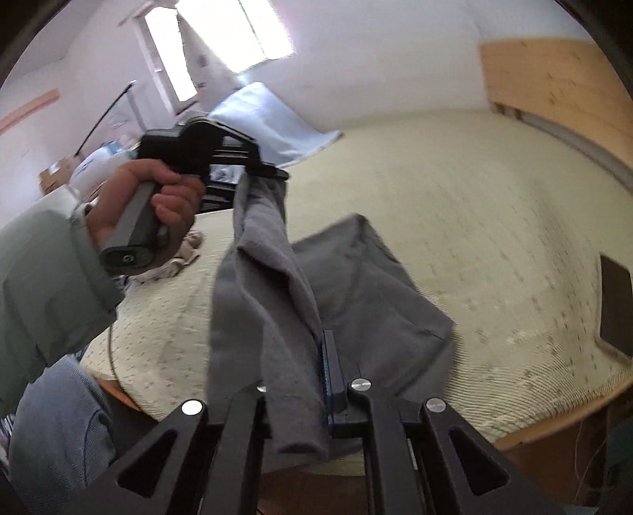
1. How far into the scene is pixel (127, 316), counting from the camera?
501 millimeters.
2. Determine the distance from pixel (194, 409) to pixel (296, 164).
912 millimeters.
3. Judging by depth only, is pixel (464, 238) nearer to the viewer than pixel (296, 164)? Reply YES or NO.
YES.
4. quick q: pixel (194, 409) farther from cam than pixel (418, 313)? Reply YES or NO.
NO.
